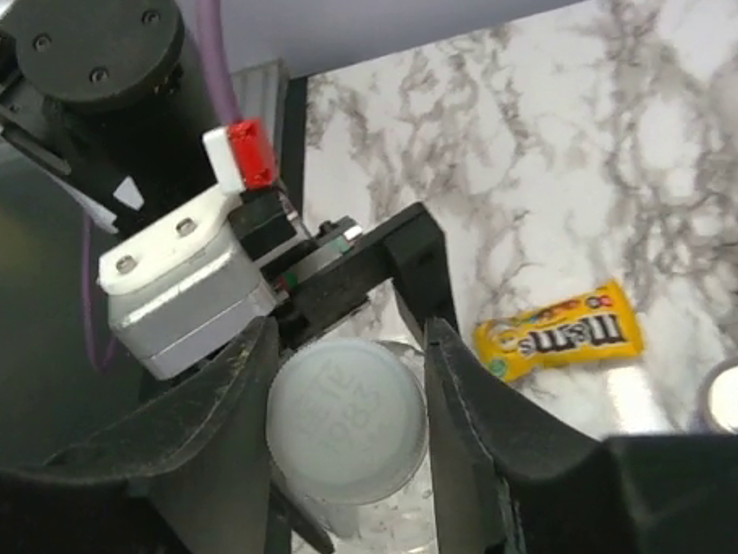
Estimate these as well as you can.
<question>Which is closer to where the photo was taken from, the spot at <209, 305> or the spot at <395, 553>? Answer in JSON.</question>
<answer>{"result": "spot at <209, 305>"}</answer>
<question>closer to camera: the spot at <347, 300> or the spot at <735, 31>? Answer in JSON.</question>
<answer>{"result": "spot at <347, 300>"}</answer>
<question>Is it the case that the spot at <403, 144> lies farther from the camera than the spot at <670, 201>? Answer in JSON.</question>
<answer>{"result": true}</answer>
<question>What's the z-distance of the spot at <598, 413> from the camera (mm)? Answer in JSON.</question>
<answer>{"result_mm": 472}</answer>
<question>I want to know how far the spot at <209, 305> is from the spot at <598, 413>. I need it in mm. Answer in JSON.</question>
<answer>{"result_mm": 376}</answer>
<question>Q: distance between the spot at <347, 300> and the spot at <670, 201> (mm)? Answer in JSON.</question>
<answer>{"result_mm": 377}</answer>
